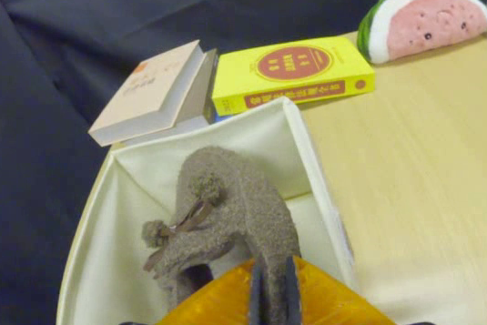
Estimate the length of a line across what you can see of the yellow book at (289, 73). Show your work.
Actual span ≈ 26.4 cm
Edge pixels: (214, 85), (365, 61)
Apparent span = √((365 - 214)² + (85 - 61)²) = 153 px
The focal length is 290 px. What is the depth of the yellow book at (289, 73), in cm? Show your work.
Depth = focal length × actual span / apparent span = 290 × 26.4 / 153 = 50.0 cm
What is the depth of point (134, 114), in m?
0.41
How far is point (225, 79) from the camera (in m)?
0.49
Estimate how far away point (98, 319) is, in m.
0.13
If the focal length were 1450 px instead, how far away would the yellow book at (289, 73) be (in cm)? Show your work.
Depth = focal length × actual span / apparent span = 1450 × 26.4 / 153 = 250.2 cm
